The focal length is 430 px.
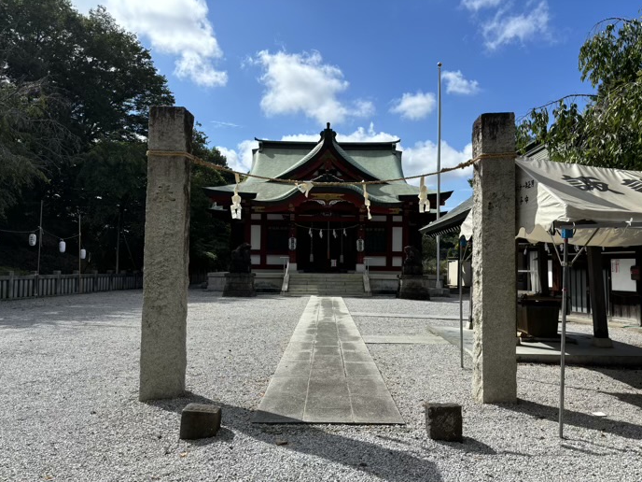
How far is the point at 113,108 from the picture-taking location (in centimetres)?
2646

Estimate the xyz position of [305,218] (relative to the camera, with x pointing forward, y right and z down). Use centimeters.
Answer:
(2162, -77, -115)

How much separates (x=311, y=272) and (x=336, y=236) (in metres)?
2.22

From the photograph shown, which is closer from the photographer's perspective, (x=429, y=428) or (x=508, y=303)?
(x=429, y=428)

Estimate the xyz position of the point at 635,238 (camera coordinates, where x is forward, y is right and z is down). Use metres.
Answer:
(5.87, 4.29, -0.03)

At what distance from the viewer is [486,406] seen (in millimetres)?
4058

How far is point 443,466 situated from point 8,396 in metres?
4.23

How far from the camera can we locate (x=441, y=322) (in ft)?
34.0

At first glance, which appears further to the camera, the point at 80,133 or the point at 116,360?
the point at 80,133

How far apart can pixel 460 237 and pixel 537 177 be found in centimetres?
271

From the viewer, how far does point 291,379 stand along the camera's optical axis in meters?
4.90

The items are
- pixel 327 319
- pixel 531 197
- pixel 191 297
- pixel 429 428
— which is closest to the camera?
pixel 429 428

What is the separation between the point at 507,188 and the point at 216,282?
60.0 feet

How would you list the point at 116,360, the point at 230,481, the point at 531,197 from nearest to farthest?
the point at 230,481 < the point at 531,197 < the point at 116,360

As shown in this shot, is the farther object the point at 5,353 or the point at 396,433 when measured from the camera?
the point at 5,353

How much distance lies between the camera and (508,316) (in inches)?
162

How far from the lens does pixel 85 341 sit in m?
7.42

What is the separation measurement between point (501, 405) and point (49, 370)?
17.4 feet

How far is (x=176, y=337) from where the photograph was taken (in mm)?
4163

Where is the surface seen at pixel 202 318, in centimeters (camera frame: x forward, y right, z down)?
(1080, -298, 193)

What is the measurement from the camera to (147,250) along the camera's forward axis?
164 inches

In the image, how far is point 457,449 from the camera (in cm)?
312

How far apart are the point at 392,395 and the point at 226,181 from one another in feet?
92.1
